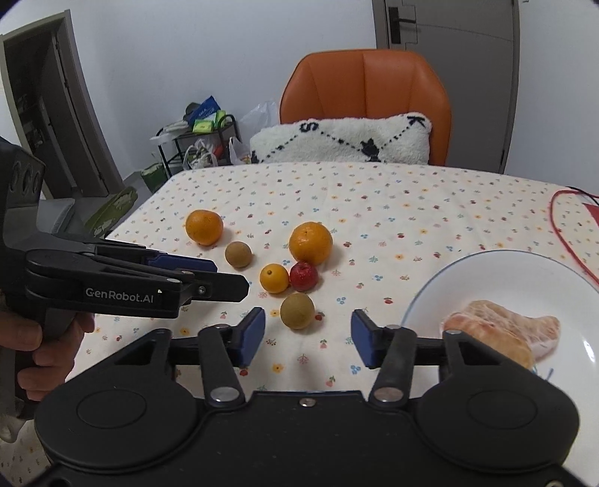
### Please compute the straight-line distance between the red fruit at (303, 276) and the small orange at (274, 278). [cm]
2.4 centimetres

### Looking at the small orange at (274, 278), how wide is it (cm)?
2.6 centimetres

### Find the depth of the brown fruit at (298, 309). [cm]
19.9 centimetres

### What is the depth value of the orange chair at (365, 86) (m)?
0.714 metres

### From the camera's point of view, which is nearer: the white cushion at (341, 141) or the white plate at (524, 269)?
The white plate

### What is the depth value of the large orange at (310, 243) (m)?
0.242 metres

